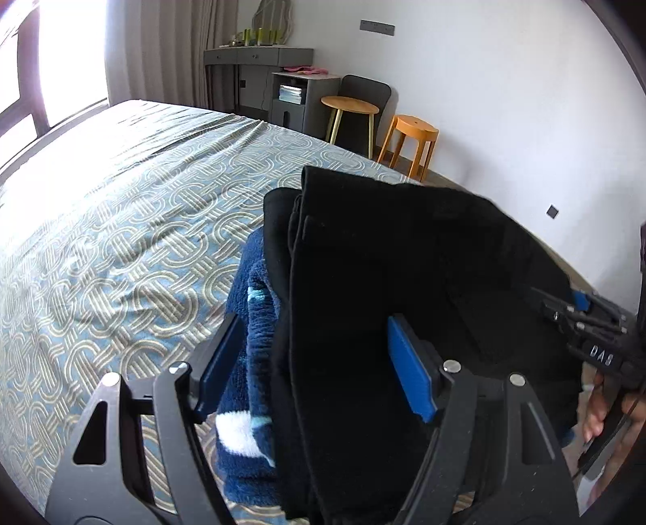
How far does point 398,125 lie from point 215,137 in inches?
52.31

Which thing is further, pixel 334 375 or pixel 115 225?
pixel 115 225

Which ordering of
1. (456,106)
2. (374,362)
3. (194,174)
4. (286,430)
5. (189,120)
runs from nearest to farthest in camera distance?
(286,430) → (374,362) → (194,174) → (189,120) → (456,106)

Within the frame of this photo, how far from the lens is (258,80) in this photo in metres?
1.89

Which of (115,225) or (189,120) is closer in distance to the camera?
(115,225)

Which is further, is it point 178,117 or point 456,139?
point 456,139

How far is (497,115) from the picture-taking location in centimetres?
114.5

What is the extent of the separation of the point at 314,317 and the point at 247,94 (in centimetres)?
278.4

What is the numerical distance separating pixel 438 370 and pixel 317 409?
0.167ft

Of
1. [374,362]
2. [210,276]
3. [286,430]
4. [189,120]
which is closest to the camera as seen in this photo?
[286,430]

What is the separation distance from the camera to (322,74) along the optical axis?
4.982 feet

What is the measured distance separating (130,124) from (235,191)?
594mm

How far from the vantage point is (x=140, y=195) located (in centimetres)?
28.7

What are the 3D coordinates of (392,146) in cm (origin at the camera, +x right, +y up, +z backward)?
(56.0, 92.2, -177.5)

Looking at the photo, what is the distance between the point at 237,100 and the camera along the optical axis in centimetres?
219.0

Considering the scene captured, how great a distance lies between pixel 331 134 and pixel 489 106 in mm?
1168

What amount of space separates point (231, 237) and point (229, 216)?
1.45 inches

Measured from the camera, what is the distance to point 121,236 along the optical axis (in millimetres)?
234

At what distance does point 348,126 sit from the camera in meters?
1.74

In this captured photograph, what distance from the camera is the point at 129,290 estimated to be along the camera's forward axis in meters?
0.19

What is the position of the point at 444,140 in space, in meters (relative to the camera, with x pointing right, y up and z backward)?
(0.900, 0.886, -1.506)

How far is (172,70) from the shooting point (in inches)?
53.76

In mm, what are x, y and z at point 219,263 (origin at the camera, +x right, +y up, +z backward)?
(-103, -2, -234)
